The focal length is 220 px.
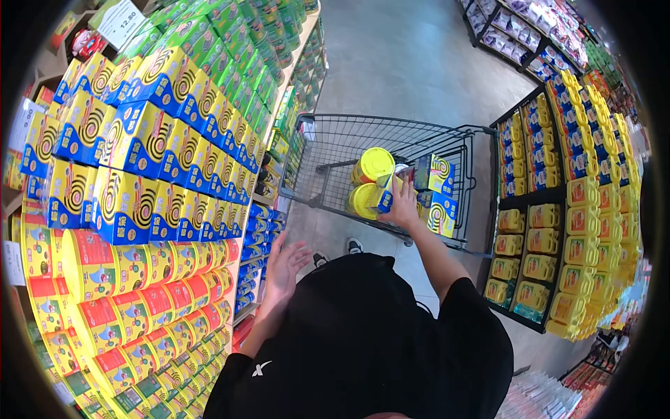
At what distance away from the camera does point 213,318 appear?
64.1 centimetres

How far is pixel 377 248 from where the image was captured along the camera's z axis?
4.666 ft

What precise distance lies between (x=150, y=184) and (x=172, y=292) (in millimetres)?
318

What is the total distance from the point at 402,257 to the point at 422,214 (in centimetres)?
78.2

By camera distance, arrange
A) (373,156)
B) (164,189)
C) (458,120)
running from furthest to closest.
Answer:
1. (458,120)
2. (373,156)
3. (164,189)

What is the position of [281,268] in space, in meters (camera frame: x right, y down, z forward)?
(-0.099, 0.120, 0.424)

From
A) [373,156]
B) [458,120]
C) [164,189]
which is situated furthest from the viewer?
[458,120]

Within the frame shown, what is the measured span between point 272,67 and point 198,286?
88.1 cm

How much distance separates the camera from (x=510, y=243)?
42.14 inches

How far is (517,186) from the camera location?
106.3 cm

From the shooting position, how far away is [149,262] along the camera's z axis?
338mm

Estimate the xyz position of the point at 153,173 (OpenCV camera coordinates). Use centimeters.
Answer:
(-35.4, -7.4, 31.9)

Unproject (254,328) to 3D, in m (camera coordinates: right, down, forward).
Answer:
(-0.163, 0.258, 0.394)

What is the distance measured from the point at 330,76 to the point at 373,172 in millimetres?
1248

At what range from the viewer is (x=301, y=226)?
1.515m

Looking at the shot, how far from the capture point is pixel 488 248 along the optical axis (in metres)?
0.575

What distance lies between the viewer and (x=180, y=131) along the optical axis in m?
0.361

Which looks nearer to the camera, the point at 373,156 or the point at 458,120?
the point at 373,156

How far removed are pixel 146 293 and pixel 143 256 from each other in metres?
0.117

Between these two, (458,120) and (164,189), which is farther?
(458,120)

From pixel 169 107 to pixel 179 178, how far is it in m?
0.169

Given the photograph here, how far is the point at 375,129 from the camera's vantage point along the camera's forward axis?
180.7 cm
